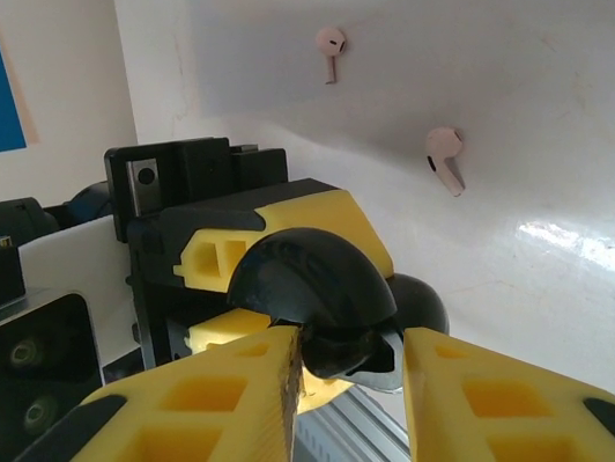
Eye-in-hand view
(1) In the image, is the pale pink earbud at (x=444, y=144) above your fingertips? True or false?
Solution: true
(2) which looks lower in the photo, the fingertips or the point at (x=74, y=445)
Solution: the point at (x=74, y=445)
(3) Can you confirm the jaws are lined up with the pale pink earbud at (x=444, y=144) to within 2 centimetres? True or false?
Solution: false
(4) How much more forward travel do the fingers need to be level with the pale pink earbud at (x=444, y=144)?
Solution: ~12.6 centimetres
